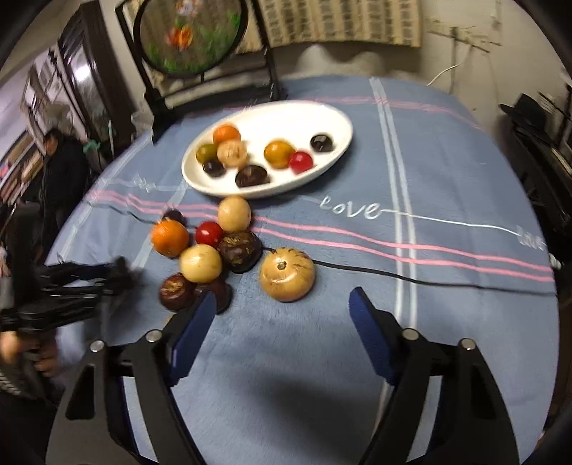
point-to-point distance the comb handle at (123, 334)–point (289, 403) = No comb handle visible.
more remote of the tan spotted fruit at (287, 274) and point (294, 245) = Point (294, 245).
